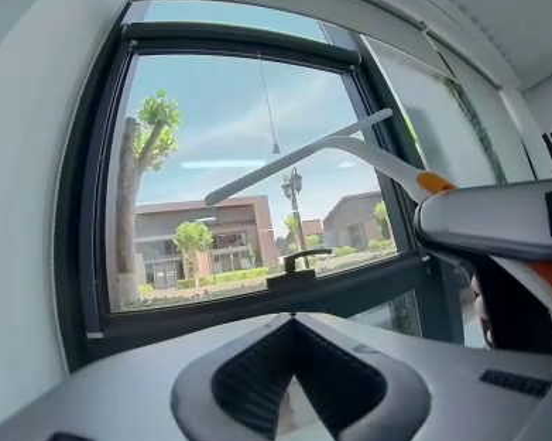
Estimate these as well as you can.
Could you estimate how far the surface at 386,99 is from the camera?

Roughly 0.637 meters.

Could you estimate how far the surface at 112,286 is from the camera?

Roughly 0.377 meters.

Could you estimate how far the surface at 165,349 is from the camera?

Roughly 0.071 meters.

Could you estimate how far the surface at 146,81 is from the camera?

Roughly 0.555 meters.

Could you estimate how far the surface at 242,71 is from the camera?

Roughly 0.662 meters.

